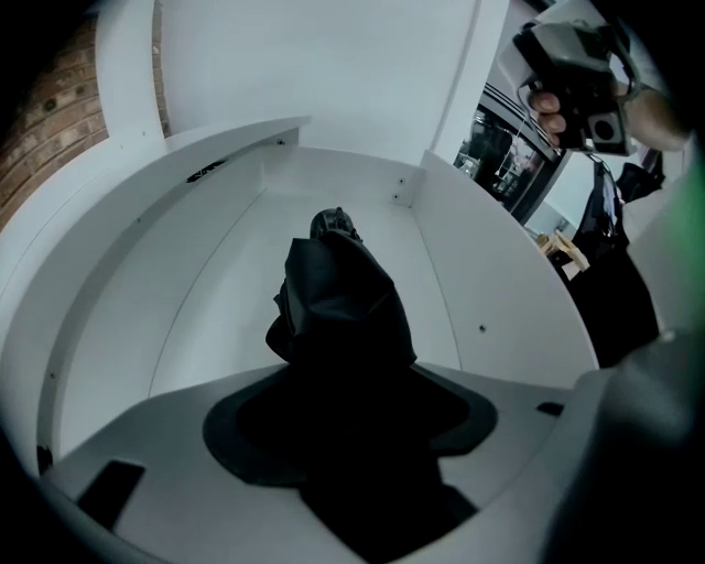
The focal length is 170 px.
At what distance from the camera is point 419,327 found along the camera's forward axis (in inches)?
6.23

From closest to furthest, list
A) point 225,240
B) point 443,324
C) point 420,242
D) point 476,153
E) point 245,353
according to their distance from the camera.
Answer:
point 245,353
point 443,324
point 225,240
point 420,242
point 476,153

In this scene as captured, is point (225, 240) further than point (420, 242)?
No

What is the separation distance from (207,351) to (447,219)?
29.8 centimetres

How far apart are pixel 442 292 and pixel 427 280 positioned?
2.3 cm

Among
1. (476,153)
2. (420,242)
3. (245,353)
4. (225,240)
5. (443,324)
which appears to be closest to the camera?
(245,353)

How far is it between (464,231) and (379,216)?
143 millimetres

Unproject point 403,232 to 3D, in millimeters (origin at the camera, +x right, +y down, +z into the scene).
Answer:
(79, -75, 247)

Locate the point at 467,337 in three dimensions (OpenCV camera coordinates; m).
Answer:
(0.110, 0.054, 0.137)

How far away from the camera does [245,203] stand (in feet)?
0.74

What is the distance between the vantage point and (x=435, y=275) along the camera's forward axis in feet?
0.66

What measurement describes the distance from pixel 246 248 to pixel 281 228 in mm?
56

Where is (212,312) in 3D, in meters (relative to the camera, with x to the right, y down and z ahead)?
(-0.141, 0.031, 0.135)

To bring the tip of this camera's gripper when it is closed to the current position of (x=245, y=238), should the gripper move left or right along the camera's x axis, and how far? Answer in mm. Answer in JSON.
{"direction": "left", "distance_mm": 153}

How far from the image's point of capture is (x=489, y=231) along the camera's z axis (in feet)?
0.41

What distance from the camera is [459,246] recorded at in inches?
6.46

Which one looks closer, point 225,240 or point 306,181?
point 225,240

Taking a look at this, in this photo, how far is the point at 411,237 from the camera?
0.24 meters

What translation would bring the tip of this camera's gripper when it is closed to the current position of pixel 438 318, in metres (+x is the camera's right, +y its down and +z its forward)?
(0.085, -0.012, 0.056)

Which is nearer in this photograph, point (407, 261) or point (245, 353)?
point (245, 353)

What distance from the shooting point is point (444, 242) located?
0.19 meters

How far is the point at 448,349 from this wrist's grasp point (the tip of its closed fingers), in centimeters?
9.7

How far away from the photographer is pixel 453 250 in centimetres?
17.5

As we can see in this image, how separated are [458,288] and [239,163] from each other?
0.33m

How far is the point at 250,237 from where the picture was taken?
7.84 inches

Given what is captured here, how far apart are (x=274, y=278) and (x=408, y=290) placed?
0.15m
